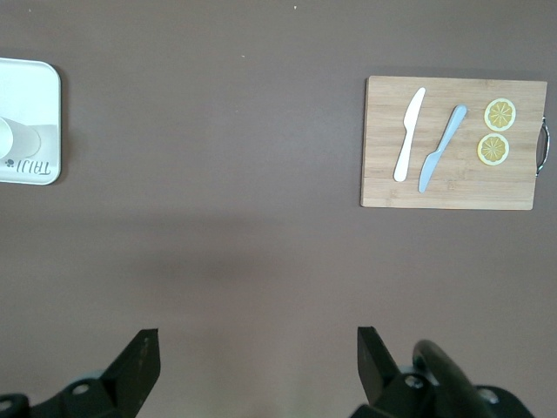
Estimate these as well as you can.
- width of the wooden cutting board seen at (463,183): 0.329 m
